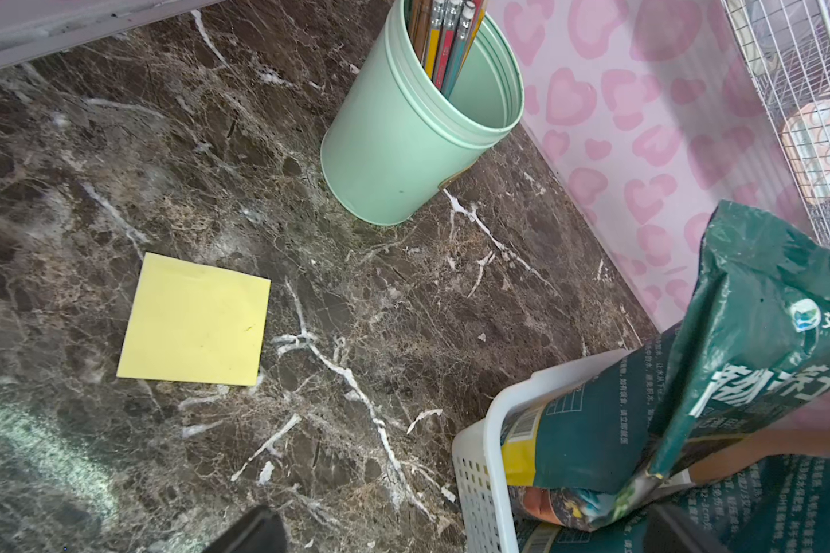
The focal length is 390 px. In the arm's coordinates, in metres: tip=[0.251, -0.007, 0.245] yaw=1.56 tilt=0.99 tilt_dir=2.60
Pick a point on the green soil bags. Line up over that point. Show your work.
Green soil bags: pixel (759, 333)
Going straight down, the gripper lands at: (258, 479)
Gap right in the picture ≈ 0.158 m
Gap up in the picture ≈ 0.067 m
Picture right, in the arm's axes = (cos(yaw), sin(yaw)) = (cos(1.56), sin(1.56)) = (0.011, 1.000)
Picture up, in the arm's axes = (-sin(yaw), cos(yaw)) = (-1.000, 0.011)
Move = gap right · picture right + gap up · picture up = 0.158 · (0.011, 1.000) + 0.067 · (-1.000, 0.011) = (-0.065, 0.159) m
New position = tip + move = (0.251, -0.007) + (-0.065, 0.159) = (0.186, 0.152) m
Distance to move = √((-0.065)² + 0.159²) = 0.172 m
Lined up before the move (within 0.02 m)? 0.172 ≥ 0.02, so no
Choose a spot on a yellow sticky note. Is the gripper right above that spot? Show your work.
Yellow sticky note: pixel (194, 318)
Going straight down, the gripper lands at: (258, 479)
Gap right in the picture ≈ -0.056 m
Gap up in the picture ≈ 0.098 m
Picture right, in the arm's axes = (cos(yaw), sin(yaw)) = (cos(1.56), sin(1.56)) = (0.011, 1.000)
Picture up, in the arm's axes = (-sin(yaw), cos(yaw)) = (-1.000, 0.011)
Move = gap right · picture right + gap up · picture up = -0.056 · (0.011, 1.000) + 0.098 · (-1.000, 0.011) = (-0.099, -0.055) m
New position = tip + move = (0.251, -0.007) + (-0.099, -0.055) = (0.152, -0.062) m
Distance to move = √((-0.099)² + (-0.055)²) = 0.113 m
Lined up (within 0.02 m)? 0.113 ≥ 0.02, so no
